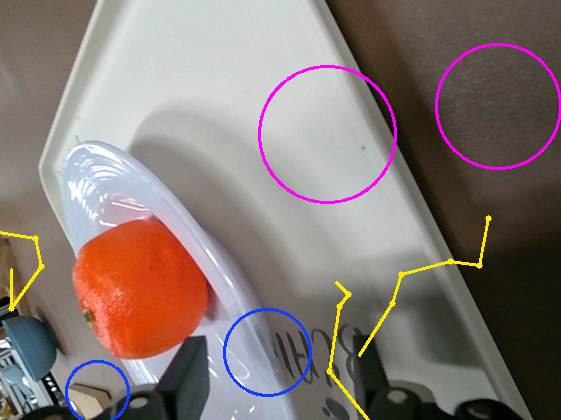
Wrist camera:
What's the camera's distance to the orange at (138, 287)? Roughly 21.7 cm.
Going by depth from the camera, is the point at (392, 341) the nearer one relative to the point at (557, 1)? No.
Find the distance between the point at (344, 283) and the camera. Roughly 17.9 cm.
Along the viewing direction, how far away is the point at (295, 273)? Roughly 20.1 cm.
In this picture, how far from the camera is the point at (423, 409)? Roughly 11.3 cm.
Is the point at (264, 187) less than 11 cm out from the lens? No.
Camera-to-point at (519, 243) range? Roughly 12.1 cm.
